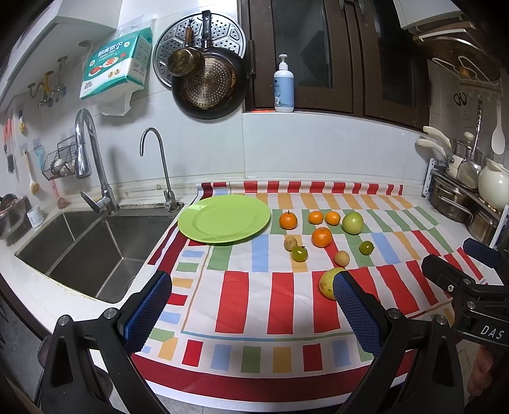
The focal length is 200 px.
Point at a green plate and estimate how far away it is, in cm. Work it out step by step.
Location: (232, 217)
Endpoints: (178, 224), (270, 213)
Apparent size = √((270 − 178)² + (224 − 213)²) = 93 px
Physical size ≈ 21.8 cm
Depth = focal length × physical size ÷ apparent size = 200 × 21.8 ÷ 93 = 46.9 cm
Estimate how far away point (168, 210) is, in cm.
57.0
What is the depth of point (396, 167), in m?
0.550
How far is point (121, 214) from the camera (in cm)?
57.6
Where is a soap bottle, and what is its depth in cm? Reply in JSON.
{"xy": [283, 78], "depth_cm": 45.3}
